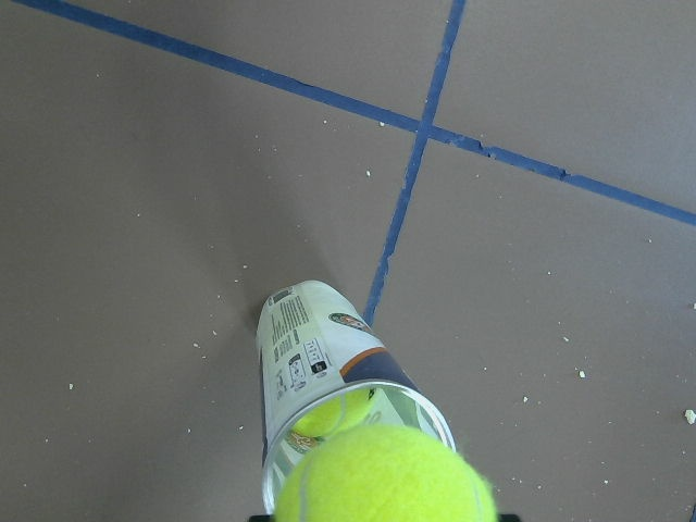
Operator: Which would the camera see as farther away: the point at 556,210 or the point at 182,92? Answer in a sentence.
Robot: Between the point at 182,92 and the point at 556,210, the one that lies farther from the camera is the point at 556,210.
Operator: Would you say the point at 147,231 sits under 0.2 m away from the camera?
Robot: no
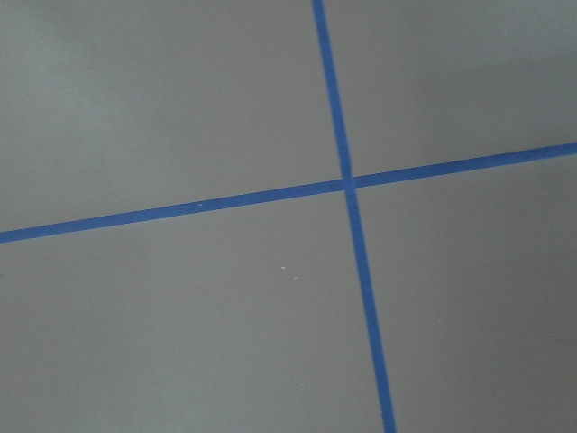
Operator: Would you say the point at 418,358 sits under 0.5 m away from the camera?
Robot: yes
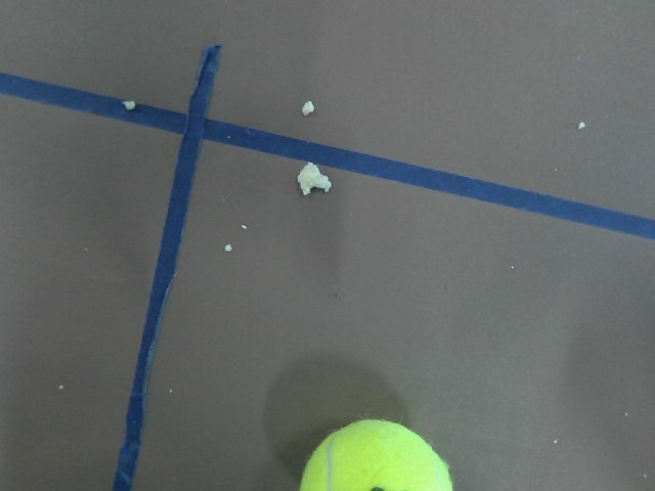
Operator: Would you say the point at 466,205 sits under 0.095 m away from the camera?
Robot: no
